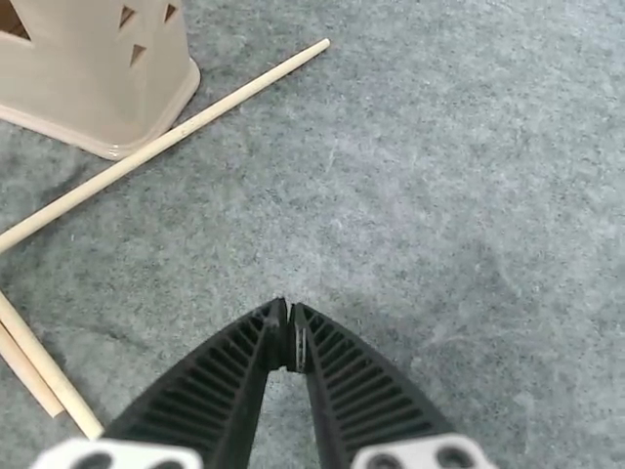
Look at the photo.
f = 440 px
Input: how much behind the basket at (89, 68) is the spot at pixel (287, 150)
Output: 5.2 cm.
Input: how much behind the spot at pixel (342, 354) is the spot at pixel (158, 55)
Output: 8.5 cm.
Input: how much behind the spot at pixel (27, 368) is the spot at pixel (344, 66)
Output: 9.3 cm.
